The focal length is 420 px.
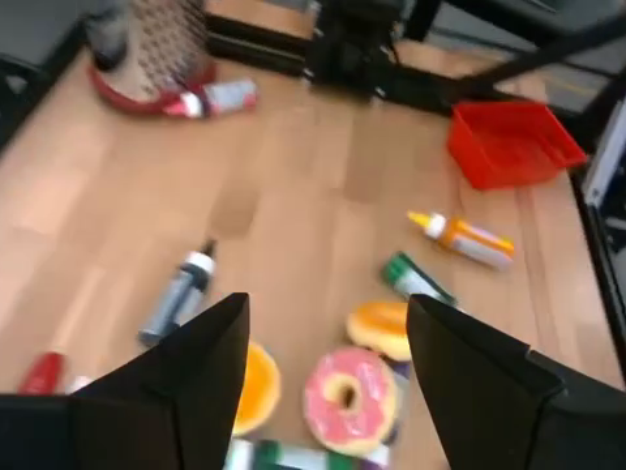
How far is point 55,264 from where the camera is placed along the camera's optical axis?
0.392m

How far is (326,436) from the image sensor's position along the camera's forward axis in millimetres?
333

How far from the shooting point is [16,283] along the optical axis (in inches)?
14.70

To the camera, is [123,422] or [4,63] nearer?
[123,422]

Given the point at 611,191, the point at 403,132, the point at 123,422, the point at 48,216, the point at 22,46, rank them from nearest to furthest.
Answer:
the point at 123,422
the point at 48,216
the point at 403,132
the point at 611,191
the point at 22,46

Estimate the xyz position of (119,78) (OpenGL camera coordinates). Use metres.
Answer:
(-0.229, 0.184, -0.484)

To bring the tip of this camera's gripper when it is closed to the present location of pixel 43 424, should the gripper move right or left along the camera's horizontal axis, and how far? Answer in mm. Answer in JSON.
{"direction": "left", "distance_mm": 26}

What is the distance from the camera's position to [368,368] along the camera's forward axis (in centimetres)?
34.1

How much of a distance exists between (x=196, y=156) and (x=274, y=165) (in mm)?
95

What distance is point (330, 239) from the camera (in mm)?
478

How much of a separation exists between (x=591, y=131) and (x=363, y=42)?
0.353m

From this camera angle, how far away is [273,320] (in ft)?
1.349

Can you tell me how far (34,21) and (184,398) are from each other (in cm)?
233.6

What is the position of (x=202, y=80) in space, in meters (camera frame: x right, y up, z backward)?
(-0.145, 0.202, -0.545)

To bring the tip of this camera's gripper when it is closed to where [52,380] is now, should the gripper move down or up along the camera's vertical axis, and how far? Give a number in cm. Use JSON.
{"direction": "down", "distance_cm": 9.9}

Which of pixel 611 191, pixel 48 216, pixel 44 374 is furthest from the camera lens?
pixel 611 191

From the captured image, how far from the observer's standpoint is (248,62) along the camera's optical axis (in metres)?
0.615

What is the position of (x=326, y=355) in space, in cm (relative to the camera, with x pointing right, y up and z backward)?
(1.2, -11.5, -40.3)

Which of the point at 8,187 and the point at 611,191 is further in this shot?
the point at 611,191

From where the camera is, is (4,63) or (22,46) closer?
(4,63)

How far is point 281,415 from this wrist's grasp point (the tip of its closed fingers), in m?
0.292

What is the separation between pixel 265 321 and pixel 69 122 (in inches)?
13.35

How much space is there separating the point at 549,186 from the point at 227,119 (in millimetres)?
456

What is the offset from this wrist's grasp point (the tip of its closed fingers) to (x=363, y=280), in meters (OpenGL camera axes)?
(0.050, -0.028, -0.350)

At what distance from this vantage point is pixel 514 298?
49.0cm

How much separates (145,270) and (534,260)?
0.451 m

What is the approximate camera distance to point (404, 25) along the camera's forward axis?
31.90 inches
